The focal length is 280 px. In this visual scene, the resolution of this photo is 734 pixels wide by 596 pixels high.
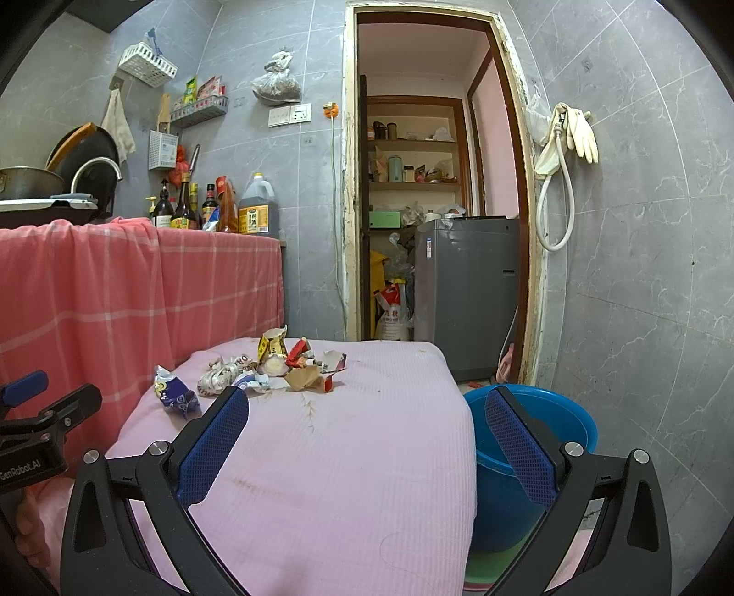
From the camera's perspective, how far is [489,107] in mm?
1428

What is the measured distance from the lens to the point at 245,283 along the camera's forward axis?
2.183 feet

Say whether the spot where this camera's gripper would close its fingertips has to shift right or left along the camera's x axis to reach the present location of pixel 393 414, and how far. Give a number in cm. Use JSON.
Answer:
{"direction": "right", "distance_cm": 3.1}

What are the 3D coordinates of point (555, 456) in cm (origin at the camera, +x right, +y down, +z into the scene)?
(5.6, 4.4, 6.0)

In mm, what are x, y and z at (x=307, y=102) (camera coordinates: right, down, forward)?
(-215, -771, 852)

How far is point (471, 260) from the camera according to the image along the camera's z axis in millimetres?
1278

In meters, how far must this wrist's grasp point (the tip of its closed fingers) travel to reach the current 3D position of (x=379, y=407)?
0.20

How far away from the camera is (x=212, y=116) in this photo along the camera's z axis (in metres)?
0.86

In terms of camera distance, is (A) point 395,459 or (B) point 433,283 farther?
(B) point 433,283

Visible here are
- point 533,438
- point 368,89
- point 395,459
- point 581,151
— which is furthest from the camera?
point 368,89

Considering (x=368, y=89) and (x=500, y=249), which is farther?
(x=368, y=89)

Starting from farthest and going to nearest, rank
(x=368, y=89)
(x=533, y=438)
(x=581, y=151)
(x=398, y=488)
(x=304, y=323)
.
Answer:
(x=368, y=89)
(x=304, y=323)
(x=581, y=151)
(x=398, y=488)
(x=533, y=438)

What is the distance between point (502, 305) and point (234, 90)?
1622 mm

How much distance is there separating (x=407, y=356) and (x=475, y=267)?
972 mm

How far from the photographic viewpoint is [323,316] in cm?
99.0

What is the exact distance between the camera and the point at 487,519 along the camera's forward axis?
1.055 feet

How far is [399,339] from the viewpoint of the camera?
190.1cm

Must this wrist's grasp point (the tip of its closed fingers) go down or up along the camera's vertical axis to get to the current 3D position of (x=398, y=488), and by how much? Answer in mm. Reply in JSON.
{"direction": "down", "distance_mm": 114}

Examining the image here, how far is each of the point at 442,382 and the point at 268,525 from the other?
290mm

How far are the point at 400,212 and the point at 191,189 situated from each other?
1.52 meters

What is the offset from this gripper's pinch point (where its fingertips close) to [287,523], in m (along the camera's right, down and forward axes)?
(-0.056, 0.120, 0.024)

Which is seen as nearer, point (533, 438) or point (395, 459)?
point (533, 438)

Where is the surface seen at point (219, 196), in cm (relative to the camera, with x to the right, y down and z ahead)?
(-50.3, -37.9, 83.4)

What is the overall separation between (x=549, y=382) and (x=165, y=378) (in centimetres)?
124.6

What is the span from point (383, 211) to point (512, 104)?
1.27 m

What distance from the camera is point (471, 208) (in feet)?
6.53

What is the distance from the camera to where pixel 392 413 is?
0.30m
